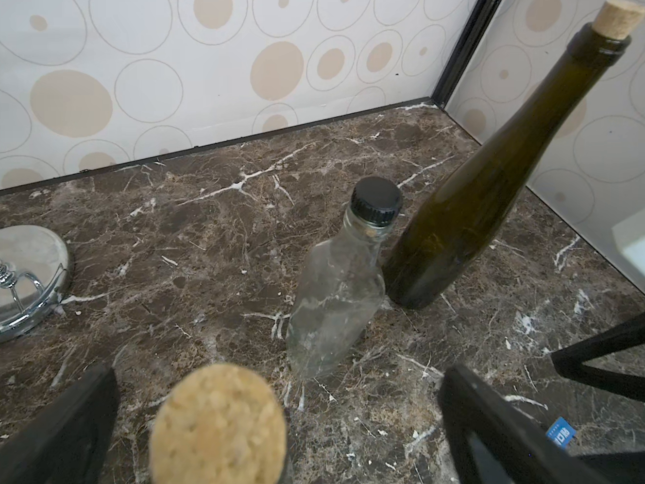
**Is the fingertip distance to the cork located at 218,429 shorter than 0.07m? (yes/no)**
yes

